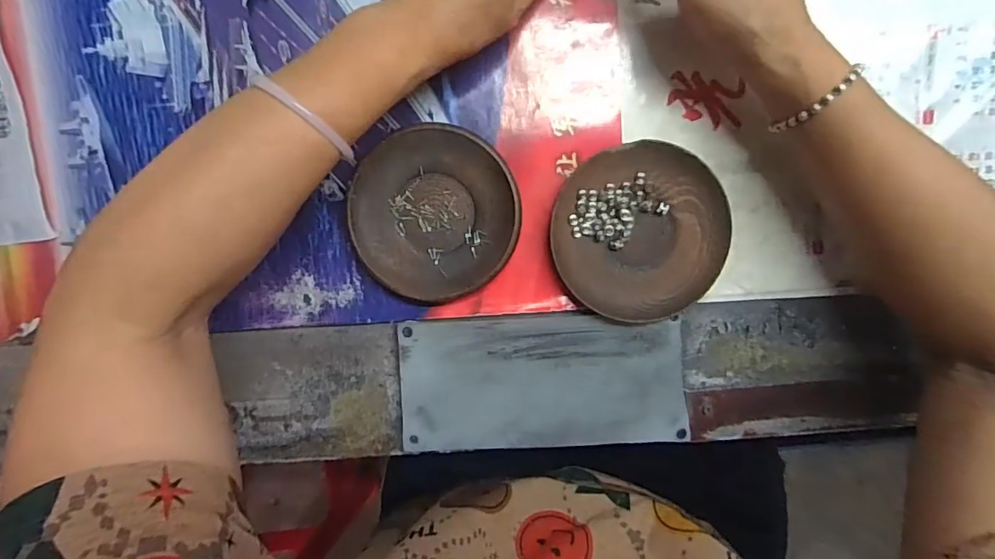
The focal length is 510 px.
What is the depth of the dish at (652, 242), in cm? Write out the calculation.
Endpoints: (641, 139), (641, 323)
True span ≈ 12.4 cm
Span in pixels = 323 − 139 = 184 px
Distance from the camera = focal length × true span ÷ span in pixels = 510 × 12.4 ÷ 184 = 34.4 cm
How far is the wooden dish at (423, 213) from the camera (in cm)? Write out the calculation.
Endpoints: (433, 122), (433, 304)
True span ≈ 12.3 cm
Span in pixels = 304 − 122 = 182 px
Distance from the camera = focal length × true span ÷ span in pixels = 510 × 12.3 ÷ 182 = 34.5 cm
